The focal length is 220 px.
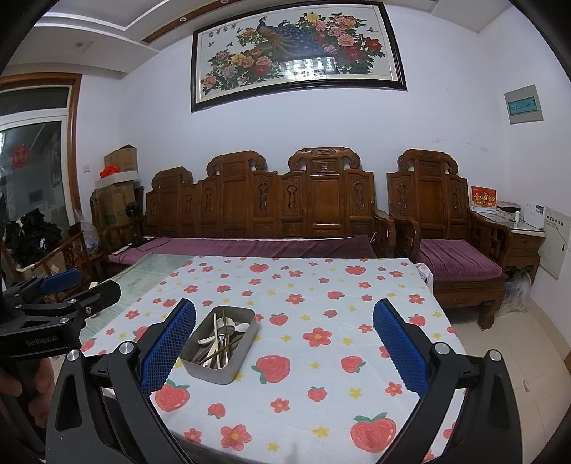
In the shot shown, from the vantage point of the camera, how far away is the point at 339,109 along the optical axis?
4.502ft

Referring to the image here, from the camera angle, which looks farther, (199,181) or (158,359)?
(199,181)

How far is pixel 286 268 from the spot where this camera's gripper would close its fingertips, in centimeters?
74.9

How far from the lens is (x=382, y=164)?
1417 mm

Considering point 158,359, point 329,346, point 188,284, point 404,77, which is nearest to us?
point 158,359

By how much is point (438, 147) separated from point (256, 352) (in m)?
1.749

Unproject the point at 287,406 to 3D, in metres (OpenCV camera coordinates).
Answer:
(0.006, 0.300, 0.316)

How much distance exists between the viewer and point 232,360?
37.9 centimetres

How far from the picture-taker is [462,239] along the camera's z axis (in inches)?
49.27

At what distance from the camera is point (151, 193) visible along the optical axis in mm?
1904

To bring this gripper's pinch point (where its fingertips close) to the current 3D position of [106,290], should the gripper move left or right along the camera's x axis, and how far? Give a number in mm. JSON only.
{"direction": "left", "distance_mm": 136}

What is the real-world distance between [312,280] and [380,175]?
1.097 m

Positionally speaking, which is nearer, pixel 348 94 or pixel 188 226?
pixel 348 94

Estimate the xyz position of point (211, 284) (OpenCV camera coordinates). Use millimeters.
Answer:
(-272, 163, 784)

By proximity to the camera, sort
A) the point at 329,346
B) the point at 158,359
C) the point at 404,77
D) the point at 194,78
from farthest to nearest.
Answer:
1. the point at 194,78
2. the point at 404,77
3. the point at 329,346
4. the point at 158,359

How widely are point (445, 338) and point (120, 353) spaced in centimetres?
60.6

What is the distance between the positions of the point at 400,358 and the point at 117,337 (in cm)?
71.0

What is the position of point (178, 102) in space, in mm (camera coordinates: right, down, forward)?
(-1002, -1315, 1613)

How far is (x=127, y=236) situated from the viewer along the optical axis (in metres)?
1.689

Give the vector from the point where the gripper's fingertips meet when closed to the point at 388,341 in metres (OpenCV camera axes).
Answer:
(0.051, 0.014, -0.036)

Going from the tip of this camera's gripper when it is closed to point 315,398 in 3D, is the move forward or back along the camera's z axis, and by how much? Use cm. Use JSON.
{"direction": "forward", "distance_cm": 19.9}

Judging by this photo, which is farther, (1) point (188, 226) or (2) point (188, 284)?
(1) point (188, 226)

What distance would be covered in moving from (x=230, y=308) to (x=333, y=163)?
1.284 m

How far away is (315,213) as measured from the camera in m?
1.549

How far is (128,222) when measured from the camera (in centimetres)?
175.6

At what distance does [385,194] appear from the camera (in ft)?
4.831

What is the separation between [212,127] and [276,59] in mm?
792
